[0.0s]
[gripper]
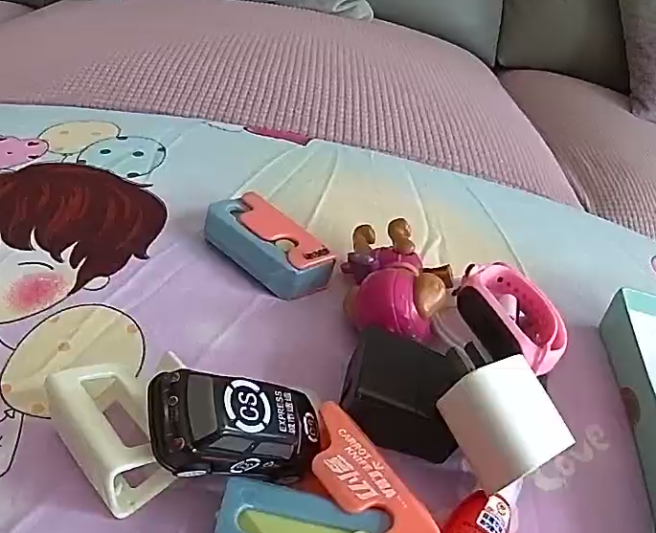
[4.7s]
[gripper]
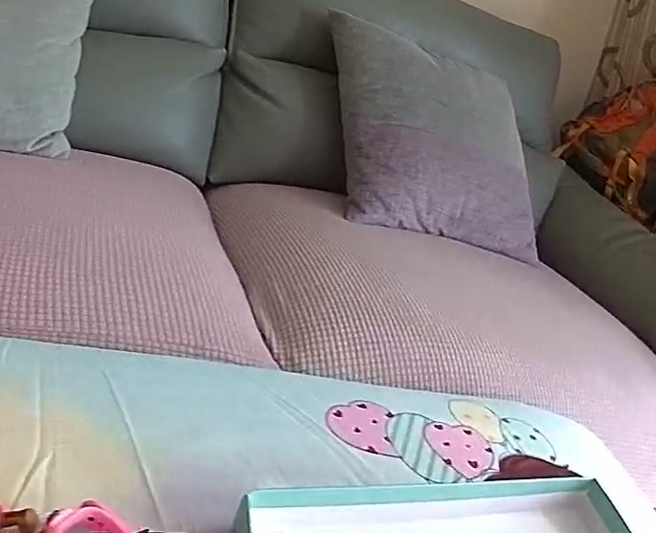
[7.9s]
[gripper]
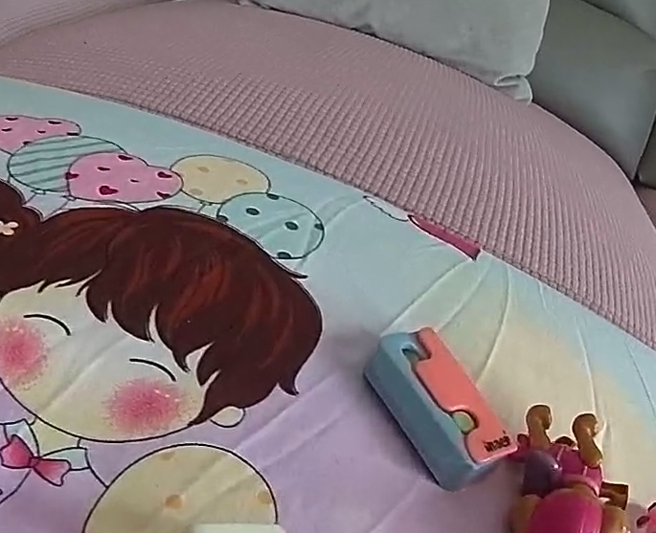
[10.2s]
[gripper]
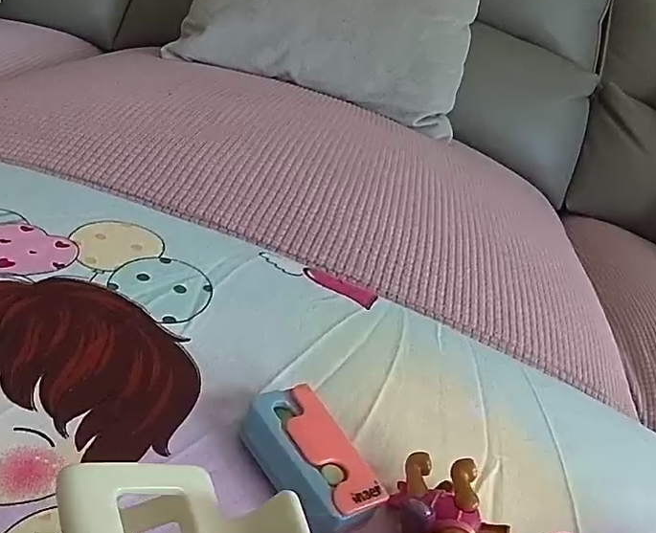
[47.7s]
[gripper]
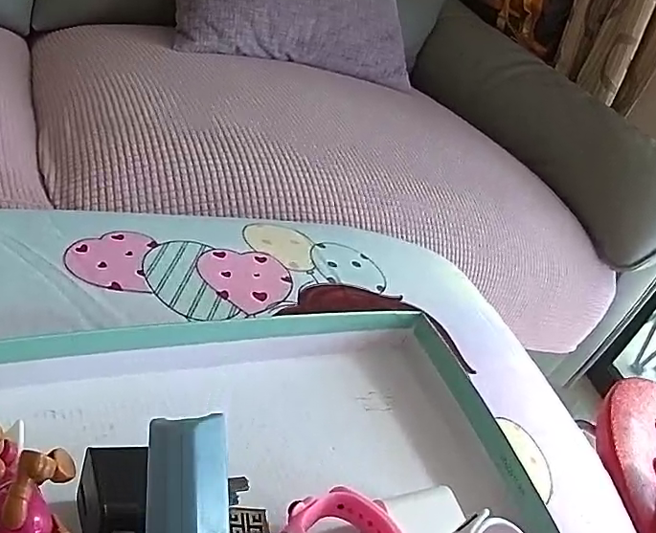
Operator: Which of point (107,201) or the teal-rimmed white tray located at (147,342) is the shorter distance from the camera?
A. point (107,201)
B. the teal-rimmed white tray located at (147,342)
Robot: B
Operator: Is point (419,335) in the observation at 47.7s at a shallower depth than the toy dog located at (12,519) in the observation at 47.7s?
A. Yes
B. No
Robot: B
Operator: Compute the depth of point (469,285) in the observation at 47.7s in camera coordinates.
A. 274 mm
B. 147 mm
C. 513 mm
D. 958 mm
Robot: C
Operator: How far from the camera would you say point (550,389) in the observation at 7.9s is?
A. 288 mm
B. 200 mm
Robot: A
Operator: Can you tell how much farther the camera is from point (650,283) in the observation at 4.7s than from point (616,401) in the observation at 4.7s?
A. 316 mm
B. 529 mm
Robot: A
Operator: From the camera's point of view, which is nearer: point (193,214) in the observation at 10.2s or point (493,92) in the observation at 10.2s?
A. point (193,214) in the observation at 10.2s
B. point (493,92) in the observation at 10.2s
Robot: A
